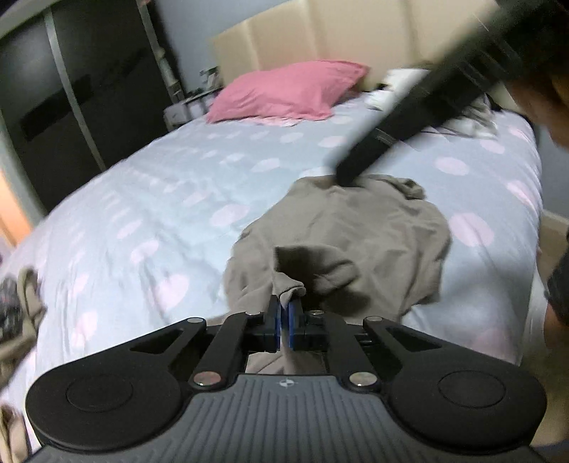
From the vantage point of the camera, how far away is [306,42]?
101.4 cm

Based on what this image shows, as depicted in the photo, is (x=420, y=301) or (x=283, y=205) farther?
(x=283, y=205)

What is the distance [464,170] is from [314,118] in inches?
21.41

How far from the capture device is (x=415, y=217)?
297mm

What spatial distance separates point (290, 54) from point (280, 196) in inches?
42.84

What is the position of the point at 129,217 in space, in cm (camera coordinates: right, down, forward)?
(-40.0, -4.9, 58.4)

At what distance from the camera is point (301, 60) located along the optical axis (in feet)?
3.647

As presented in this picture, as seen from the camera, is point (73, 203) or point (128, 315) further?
point (73, 203)

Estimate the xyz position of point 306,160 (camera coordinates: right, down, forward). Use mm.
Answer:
(42, -167, 561)

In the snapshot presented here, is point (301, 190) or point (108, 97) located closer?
point (301, 190)

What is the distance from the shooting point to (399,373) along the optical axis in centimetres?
5.7

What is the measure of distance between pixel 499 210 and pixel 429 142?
0.263 meters

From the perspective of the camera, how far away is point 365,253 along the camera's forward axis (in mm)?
279

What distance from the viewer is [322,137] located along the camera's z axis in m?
0.654

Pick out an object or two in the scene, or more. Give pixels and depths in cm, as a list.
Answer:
- taupe garment (355, 242): 29.3 cm

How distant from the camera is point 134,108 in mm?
1921

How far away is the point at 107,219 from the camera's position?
24.73 inches

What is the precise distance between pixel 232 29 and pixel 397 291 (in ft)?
5.675
